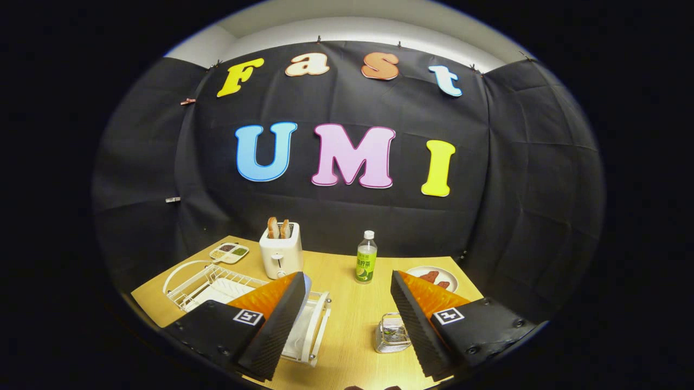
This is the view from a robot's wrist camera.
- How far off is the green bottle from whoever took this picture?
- 19.3in
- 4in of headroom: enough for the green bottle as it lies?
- no
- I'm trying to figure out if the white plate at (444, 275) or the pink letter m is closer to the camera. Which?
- the white plate
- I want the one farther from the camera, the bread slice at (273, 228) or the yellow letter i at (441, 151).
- the yellow letter i
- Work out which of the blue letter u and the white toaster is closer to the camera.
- the white toaster
